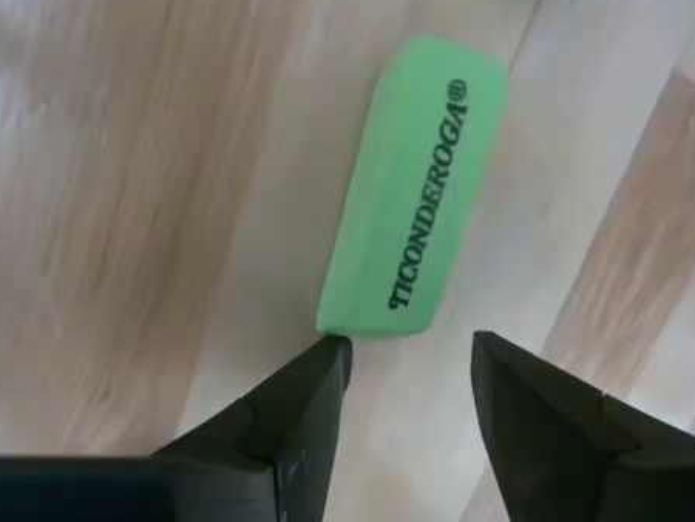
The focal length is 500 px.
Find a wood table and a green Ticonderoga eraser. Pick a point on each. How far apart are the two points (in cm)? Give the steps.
Wood table: pixel (68, 181), depth ≈ 8.8 cm
Green Ticonderoga eraser: pixel (416, 209), depth ≈ 9.3 cm
Difference across the image ≈ 6.2 cm
Depth difference = 9.3 - 8.8 = 0.5 cm
Distance = √(difference across the image² + depth difference²) = √(6.2² + 0.5²) = 6.2 cm
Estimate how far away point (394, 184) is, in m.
0.091
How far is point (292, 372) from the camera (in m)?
0.082
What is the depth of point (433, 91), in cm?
8.7
